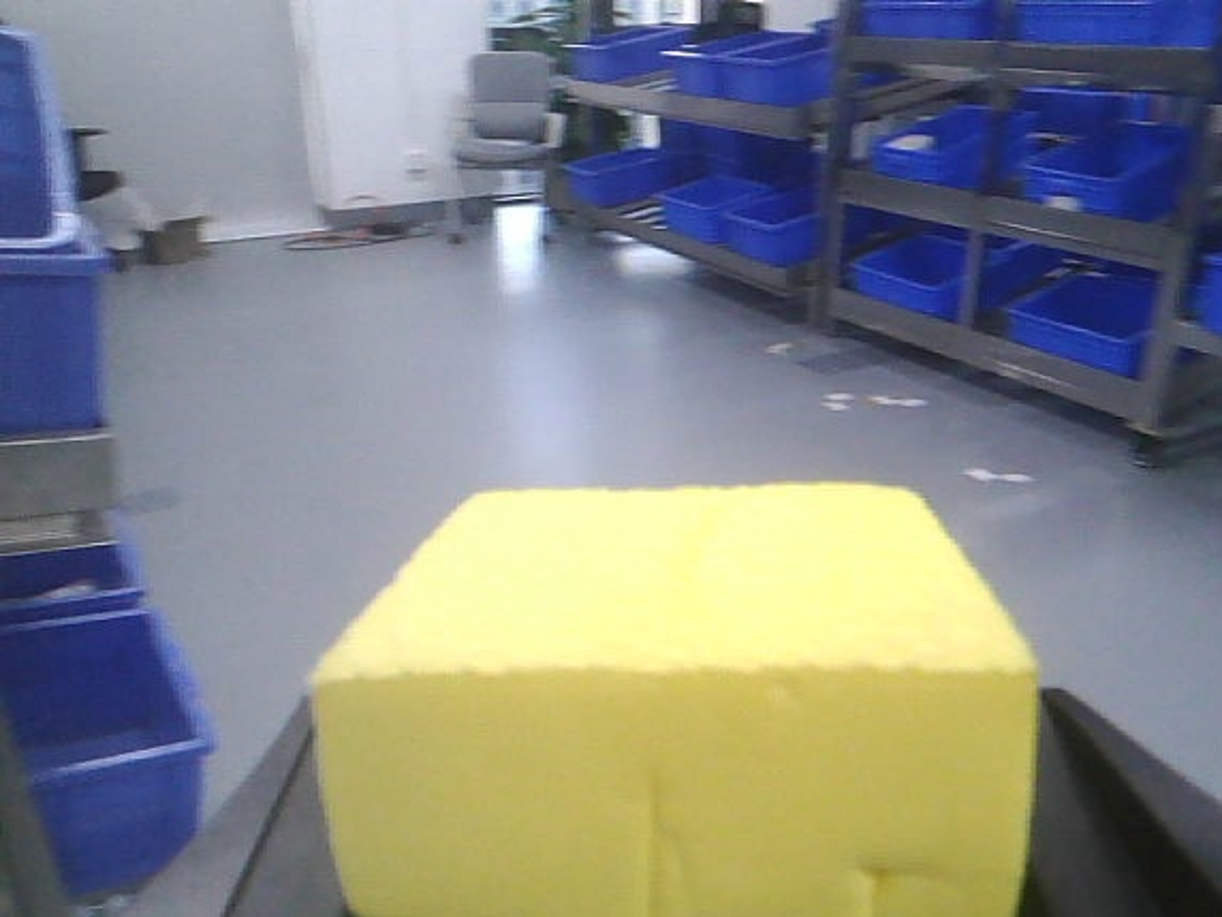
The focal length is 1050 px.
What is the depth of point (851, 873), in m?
0.080
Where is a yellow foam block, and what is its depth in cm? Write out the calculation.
Location: (678, 708)
Endpoints: (319, 754), (1035, 754)
Size in pixels = 1035 - 319 = 716 px
True size ≈ 5.3 cm
Distance from the camera = focal length · true size / size in pixels = 1050 · 5.3 / 716 = 7.8 cm
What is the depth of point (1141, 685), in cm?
177.2
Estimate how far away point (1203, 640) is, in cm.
188.9
